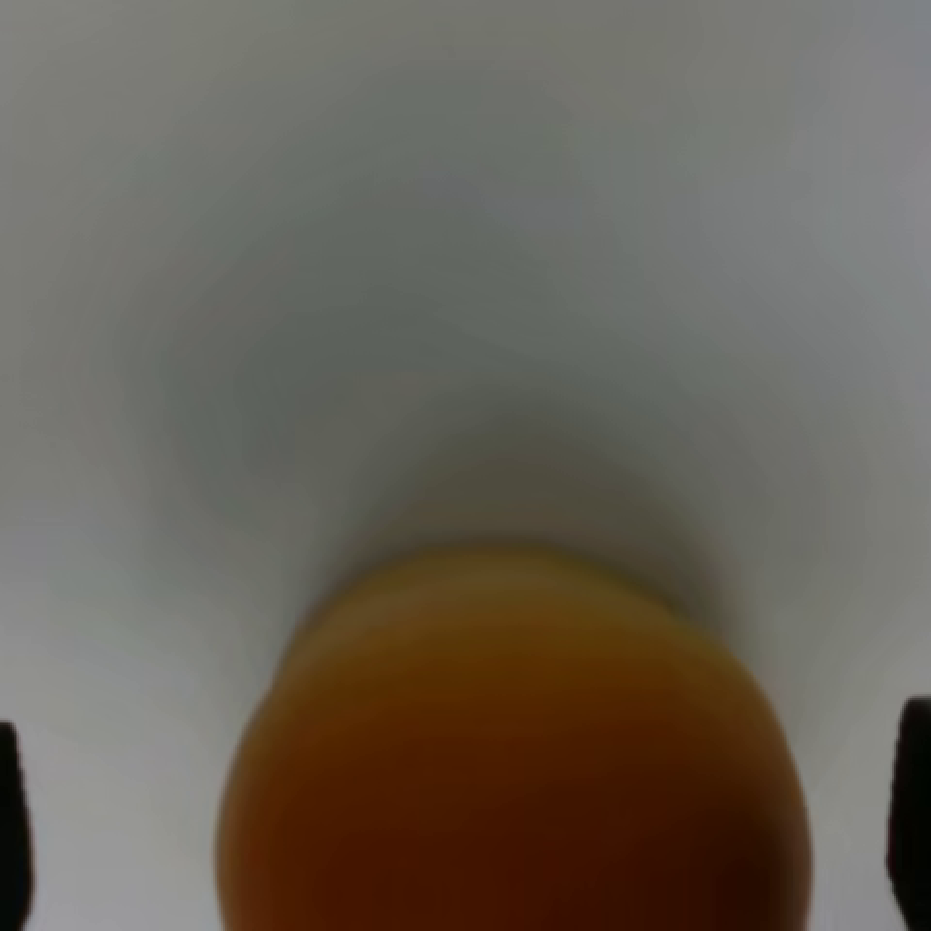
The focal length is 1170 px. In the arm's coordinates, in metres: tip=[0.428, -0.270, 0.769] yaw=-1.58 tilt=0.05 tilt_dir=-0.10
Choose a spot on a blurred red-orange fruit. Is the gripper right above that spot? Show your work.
Blurred red-orange fruit: at (516, 757)
Going straight down, the gripper lands at: (462, 763)
Offset right in the image ~ 0.006 m
Offset up in the image ~ 0.000 m
Image right, in the arm's axes = (cos(yaw), sin(yaw)) = (cos(-1.58), sin(-1.58)) = (-0.009, -1.000)
Image up, in the arm's axes = (-sin(yaw), cos(yaw)) = (1.000, -0.009)
Move = offset right * image right + offset up * image up = 0.006 * (-0.009, -1.000) + 0.000 * (1.000, -0.009) = (0.000, -0.006) m
New position = tip + move = (0.428, -0.270) + (0.000, -0.006) = (0.428, -0.276) m
Length of the move = sqrt(0.000**2 + (-0.006)**2) = 0.006 m
Lined up (within 0.02 m)? 0.006 < 0.02, so yes
